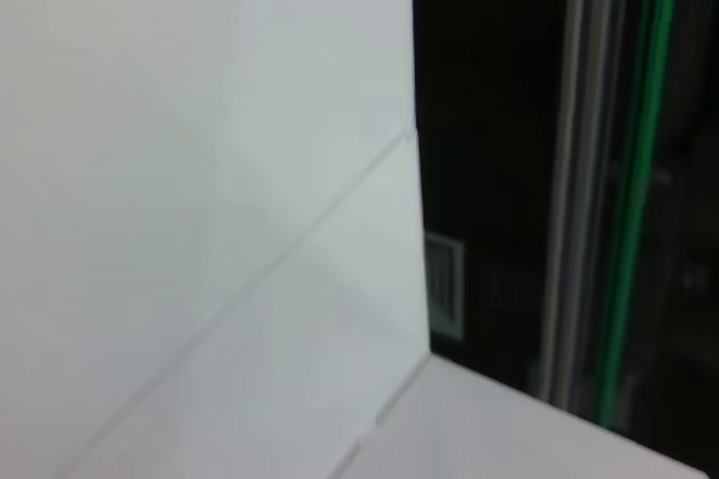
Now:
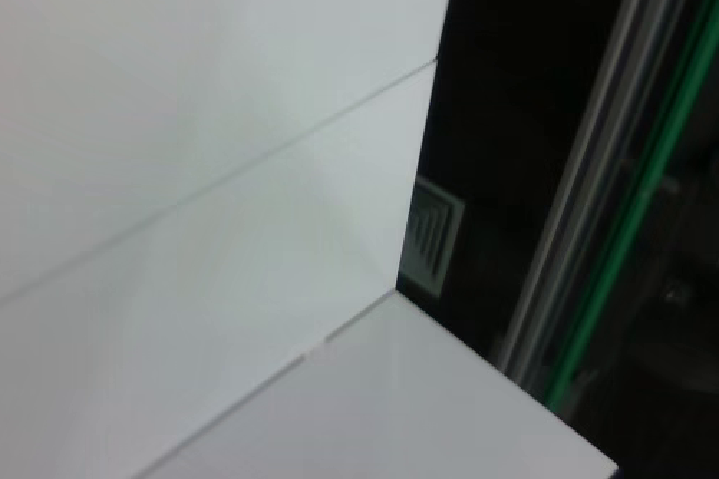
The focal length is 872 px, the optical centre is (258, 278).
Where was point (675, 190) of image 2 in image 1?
[666, 179]
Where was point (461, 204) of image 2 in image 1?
[459, 245]
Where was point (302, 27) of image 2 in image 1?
[281, 129]
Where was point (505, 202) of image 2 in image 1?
[503, 231]
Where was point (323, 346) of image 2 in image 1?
[375, 427]
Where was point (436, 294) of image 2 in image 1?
[459, 337]
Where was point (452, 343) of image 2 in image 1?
[502, 392]
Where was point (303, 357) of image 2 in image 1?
[358, 444]
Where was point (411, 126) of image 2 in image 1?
[405, 192]
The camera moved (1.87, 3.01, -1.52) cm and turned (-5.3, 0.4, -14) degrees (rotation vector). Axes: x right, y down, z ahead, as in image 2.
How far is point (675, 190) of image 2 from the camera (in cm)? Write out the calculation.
Same point in image 1: (666, 179)
Lens distortion: small
Without the rotation = (666, 179) rotated by (5.3, -0.4, 14) degrees = (684, 200)
Parallax in y = 200 − 190 = 10 px
Pixels from centre = 200 − 278 = -78 px
Depth = (focal length × move down − pixels from centre × move ahead) / parallax = (872 × 3.01 − (-78) × (-1.52)) / 10 = (2624.72 − 118.56) / 10 = 2506.16 / 10 = 250.6 cm
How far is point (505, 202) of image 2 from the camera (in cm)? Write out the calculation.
Same point in image 1: (503, 231)
Lens distortion: small
Without the rotation = (503, 231) rotated by (5.3, -0.4, 14) degrees = (512, 211)
Parallax in y = 211 − 202 = 9 px, too small to triangulate
Estimated depth ≈ 294.6 cm
